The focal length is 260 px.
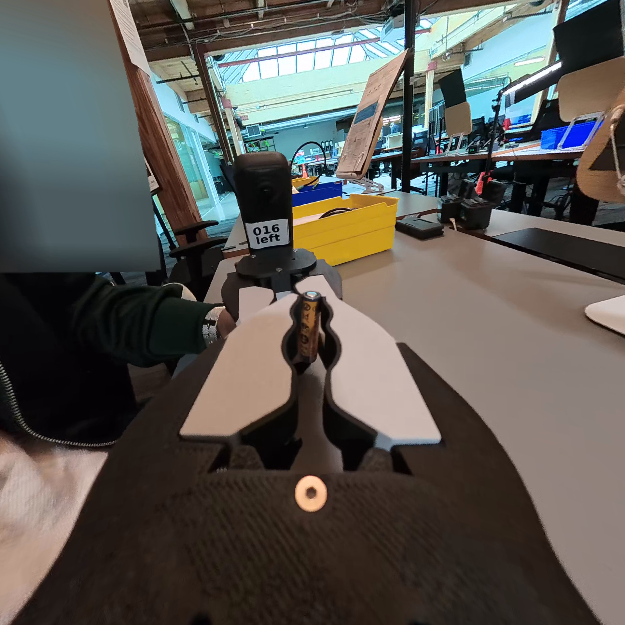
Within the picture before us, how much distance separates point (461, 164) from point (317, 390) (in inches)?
107.88

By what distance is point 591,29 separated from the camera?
118.5cm

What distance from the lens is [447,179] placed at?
10.156 feet

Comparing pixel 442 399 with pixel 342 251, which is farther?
pixel 342 251

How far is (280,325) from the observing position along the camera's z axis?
0.10 m

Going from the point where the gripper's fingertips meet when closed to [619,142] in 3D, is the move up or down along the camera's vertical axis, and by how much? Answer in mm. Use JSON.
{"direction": "up", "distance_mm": 146}

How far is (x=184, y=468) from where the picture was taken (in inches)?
2.27

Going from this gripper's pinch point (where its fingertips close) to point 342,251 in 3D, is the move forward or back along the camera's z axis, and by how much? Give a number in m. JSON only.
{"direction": "forward", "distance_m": 0.390}

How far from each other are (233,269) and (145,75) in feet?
5.16

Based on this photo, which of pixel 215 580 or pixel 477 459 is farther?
pixel 477 459

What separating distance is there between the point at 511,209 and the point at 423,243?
7.711 feet

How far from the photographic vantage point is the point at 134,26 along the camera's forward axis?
1401 millimetres

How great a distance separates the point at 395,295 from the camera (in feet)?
1.33

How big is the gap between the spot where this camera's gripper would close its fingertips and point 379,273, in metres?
0.36

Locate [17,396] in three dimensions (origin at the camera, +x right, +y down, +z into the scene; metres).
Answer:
(-0.271, 0.078, 0.241)

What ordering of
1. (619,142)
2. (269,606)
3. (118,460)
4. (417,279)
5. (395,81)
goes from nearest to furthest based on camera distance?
(269,606) → (118,460) → (619,142) → (417,279) → (395,81)

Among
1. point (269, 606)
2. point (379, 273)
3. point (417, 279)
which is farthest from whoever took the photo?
point (379, 273)

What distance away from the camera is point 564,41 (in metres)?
1.29

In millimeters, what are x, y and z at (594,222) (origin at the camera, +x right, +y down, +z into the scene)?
(2314, -740, 2149)

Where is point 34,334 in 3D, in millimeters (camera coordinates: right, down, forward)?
(-285, 23, 269)

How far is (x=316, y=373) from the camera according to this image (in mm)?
289

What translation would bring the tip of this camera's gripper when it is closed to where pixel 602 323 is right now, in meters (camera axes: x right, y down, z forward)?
(0.305, 0.018, 0.130)

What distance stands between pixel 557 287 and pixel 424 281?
0.16 metres

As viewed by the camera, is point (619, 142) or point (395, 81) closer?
point (619, 142)

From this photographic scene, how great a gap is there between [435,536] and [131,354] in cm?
39.5

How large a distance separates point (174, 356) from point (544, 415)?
0.40m

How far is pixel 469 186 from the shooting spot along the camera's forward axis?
0.64 m
